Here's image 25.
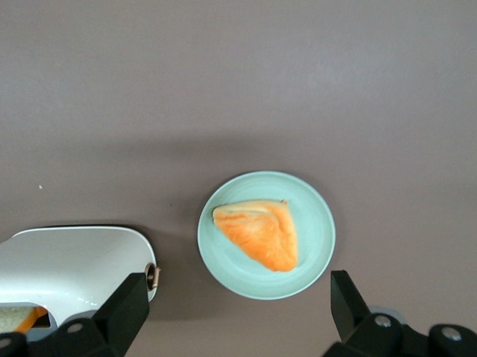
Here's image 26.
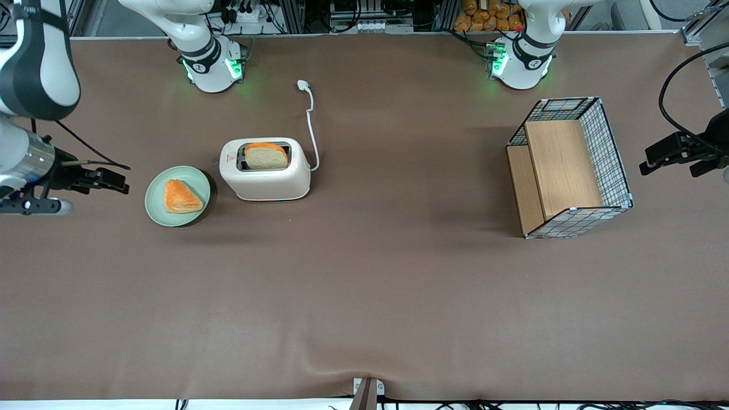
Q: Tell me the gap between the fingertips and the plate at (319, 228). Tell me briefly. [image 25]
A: roughly 32.2 cm
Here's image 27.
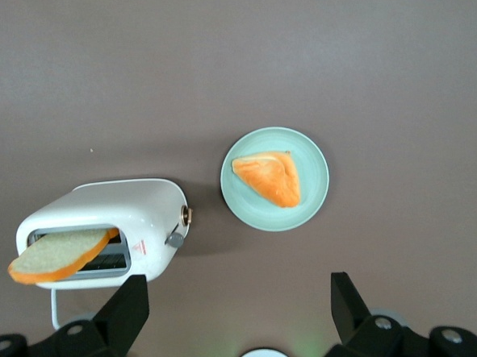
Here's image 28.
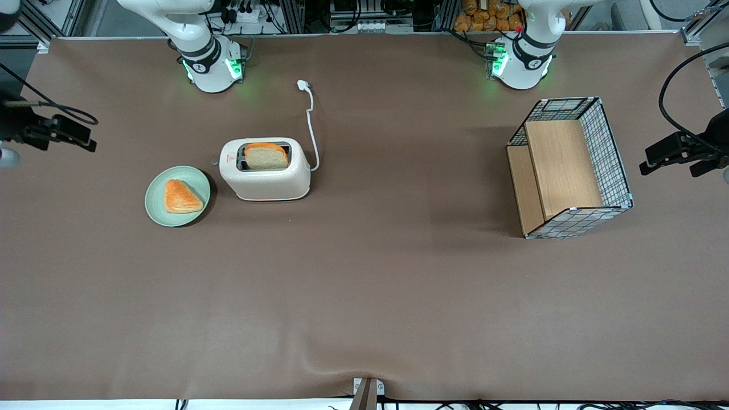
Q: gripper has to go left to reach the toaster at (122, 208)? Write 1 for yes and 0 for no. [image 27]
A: 1
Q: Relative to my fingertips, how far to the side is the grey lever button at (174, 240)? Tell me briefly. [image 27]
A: Around 12.5 cm left.
